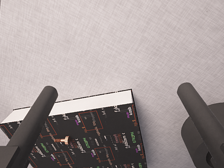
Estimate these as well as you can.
In this picture, how far from the camera is the bolt seen at (66, 140) (cm)? Roughly is fine. 21
What's the distance from my viewpoint to the spot at pixel (45, 0) (cm)? Roughly is fine. 16
Of the two, the book seen at (90, 133) and the spot at pixel (133, 107), which is closest to the camera? spot at pixel (133, 107)
For this image, determine the depth of the spot at pixel (121, 104). [cm] Roughly is fine. 18
how far away is the book seen at (90, 133) from the spot at pixel (204, 4)
[cm] Roughly is fine. 22
